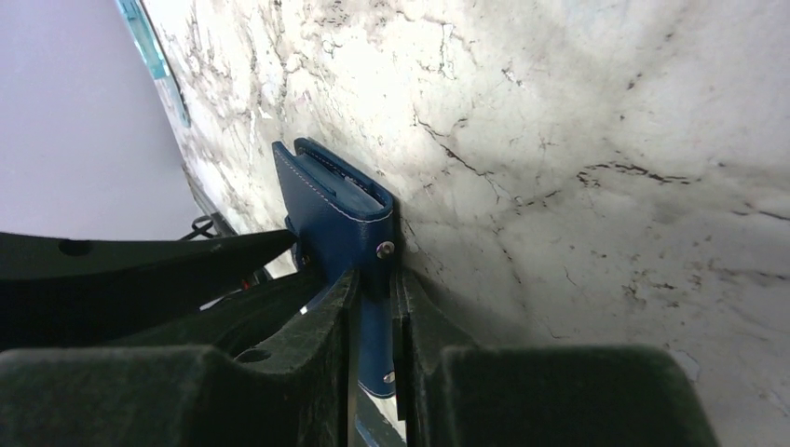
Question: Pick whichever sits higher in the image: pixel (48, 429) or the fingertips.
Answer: the fingertips

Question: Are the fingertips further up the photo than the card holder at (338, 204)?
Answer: no

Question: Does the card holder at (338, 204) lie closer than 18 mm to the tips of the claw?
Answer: no

